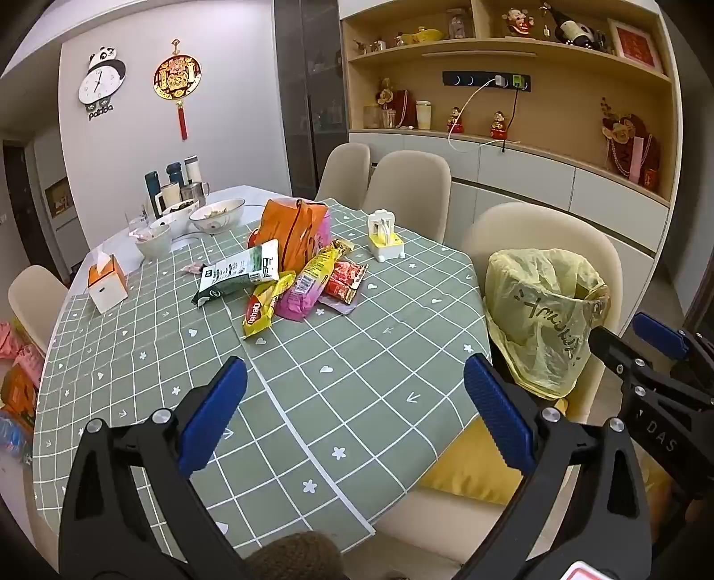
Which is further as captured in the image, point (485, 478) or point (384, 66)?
point (384, 66)

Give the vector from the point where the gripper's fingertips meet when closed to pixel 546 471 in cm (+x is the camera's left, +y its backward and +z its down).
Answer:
(-4.6, 8.9, 1.0)

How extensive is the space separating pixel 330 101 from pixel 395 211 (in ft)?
3.19

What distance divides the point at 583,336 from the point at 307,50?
83.09 inches

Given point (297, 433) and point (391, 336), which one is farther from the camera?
point (391, 336)

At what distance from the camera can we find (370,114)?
4.708 feet

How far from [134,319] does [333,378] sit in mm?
416

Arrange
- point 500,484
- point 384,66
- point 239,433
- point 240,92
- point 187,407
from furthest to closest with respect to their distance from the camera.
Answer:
point 240,92
point 384,66
point 500,484
point 239,433
point 187,407

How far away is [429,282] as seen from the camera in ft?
1.49

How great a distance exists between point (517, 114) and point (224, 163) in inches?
79.53

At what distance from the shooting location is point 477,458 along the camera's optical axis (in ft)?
1.25

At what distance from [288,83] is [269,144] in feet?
1.83

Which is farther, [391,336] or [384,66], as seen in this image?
[384,66]

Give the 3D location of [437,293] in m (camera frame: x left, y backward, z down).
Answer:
(-0.134, -0.425, 0.015)

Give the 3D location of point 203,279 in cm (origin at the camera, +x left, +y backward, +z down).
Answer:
(26.5, -43.2, -0.8)

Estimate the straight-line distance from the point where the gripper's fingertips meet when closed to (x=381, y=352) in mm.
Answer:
211

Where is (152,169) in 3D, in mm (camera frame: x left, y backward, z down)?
(1481, -1476, -838)

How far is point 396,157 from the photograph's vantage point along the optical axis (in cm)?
109.6

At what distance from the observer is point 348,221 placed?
0.70 m

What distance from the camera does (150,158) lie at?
1.43m

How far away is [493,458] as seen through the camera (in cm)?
37.2

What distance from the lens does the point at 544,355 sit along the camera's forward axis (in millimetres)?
314

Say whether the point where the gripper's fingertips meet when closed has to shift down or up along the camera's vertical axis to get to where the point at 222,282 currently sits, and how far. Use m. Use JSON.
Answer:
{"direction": "up", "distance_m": 0.037}

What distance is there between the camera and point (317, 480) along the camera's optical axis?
8.02 inches

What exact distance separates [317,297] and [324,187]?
133.1 centimetres

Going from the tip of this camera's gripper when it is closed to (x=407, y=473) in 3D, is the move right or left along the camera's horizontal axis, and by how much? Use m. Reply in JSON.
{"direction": "right", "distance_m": 0.050}

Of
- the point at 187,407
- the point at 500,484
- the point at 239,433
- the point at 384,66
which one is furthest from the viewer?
the point at 384,66
